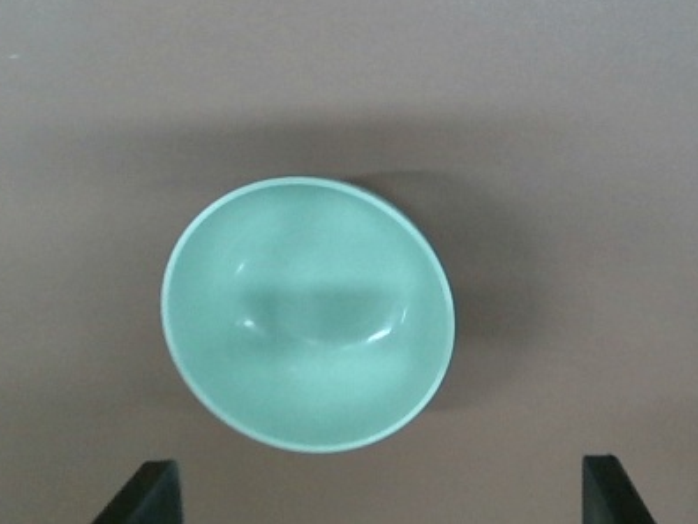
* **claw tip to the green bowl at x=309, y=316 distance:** 21 cm
